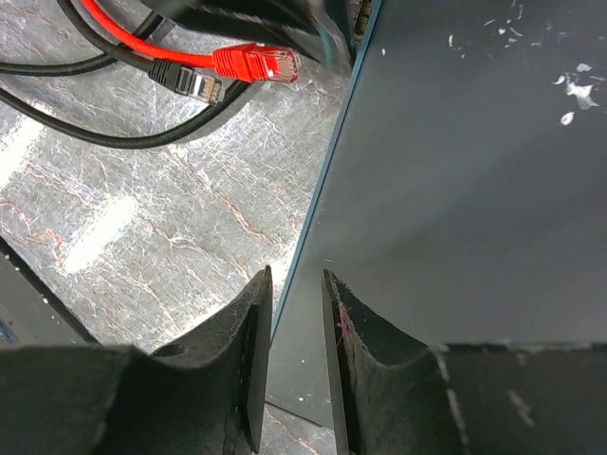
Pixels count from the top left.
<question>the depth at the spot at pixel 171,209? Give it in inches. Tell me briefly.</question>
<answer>Measured from the camera, the spot at pixel 171,209 is 9.3 inches away.</answer>
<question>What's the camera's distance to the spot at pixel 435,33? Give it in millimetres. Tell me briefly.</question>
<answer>Measured from the camera, the spot at pixel 435,33 is 137 millimetres away.</answer>
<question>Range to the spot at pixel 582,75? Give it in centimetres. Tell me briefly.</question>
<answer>Relative to the camera, the spot at pixel 582,75 sits at a depth of 13.1 centimetres.</answer>
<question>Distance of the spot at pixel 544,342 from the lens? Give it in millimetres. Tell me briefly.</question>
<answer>The estimated depth of the spot at pixel 544,342 from the camera is 163 millimetres.</answer>
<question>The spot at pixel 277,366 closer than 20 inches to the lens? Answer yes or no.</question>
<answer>yes</answer>
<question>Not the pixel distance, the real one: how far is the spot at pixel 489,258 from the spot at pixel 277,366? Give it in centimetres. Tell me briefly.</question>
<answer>From the spot at pixel 489,258 to the spot at pixel 277,366 it is 12.0 centimetres.</answer>
